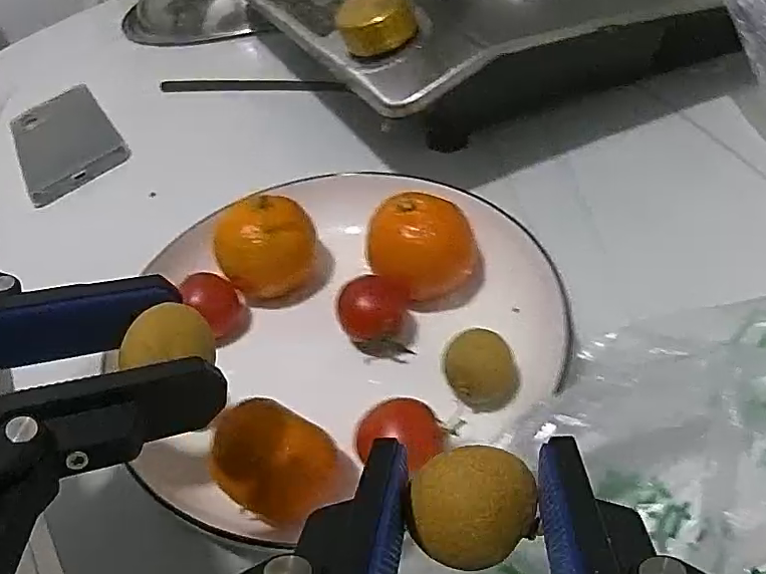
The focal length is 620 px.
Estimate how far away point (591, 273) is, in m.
0.279
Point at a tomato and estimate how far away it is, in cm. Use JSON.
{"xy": [220, 303], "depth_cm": 23.2}
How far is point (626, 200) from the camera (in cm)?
31.8
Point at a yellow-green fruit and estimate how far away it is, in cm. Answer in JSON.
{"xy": [471, 494], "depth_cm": 10.8}
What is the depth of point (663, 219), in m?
0.307
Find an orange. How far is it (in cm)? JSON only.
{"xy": [421, 240], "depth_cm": 23.4}
